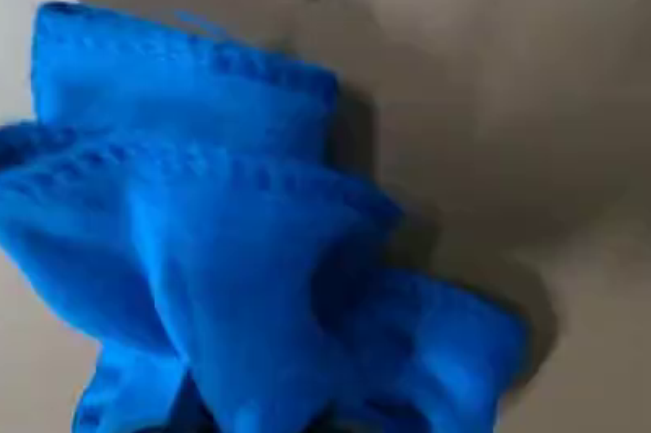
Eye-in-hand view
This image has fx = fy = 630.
Question: Give the sideways, vertical and forward/back distances from the fingertips to the bunched blue cloth at pixel (225, 244).
a: left by 3 millimetres; up by 46 millimetres; back by 42 millimetres b: left by 3 millimetres; down by 46 millimetres; back by 42 millimetres
Answer: a

